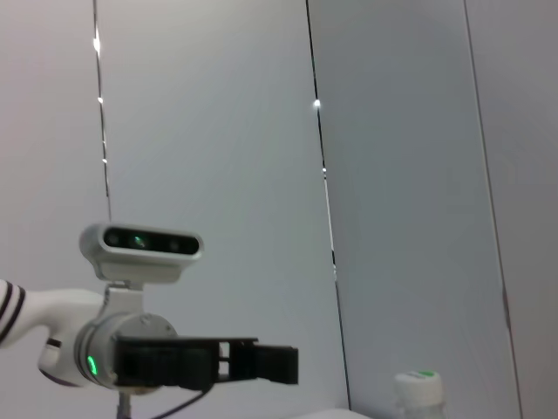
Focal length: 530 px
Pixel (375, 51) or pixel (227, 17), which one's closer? Pixel (375, 51) is nearer the lens.
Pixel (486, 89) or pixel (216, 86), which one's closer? Pixel (486, 89) is nearer the lens.
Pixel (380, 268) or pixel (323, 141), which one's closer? Pixel (380, 268) is nearer the lens.
